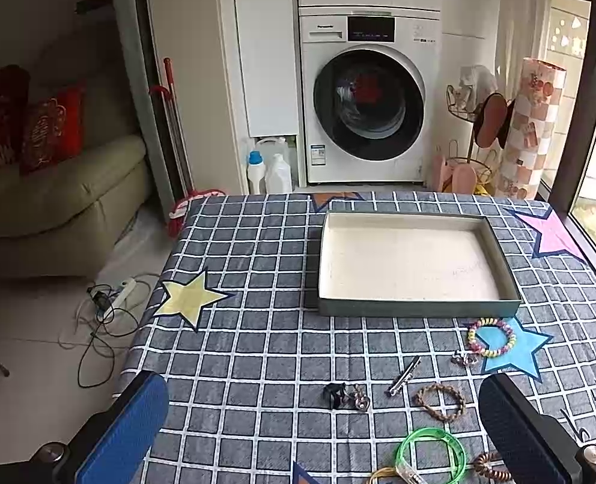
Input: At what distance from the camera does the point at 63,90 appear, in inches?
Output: Around 55.7 in
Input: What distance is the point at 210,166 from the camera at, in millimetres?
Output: Around 1441 mm
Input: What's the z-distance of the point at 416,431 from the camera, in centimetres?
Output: Around 34.8 cm
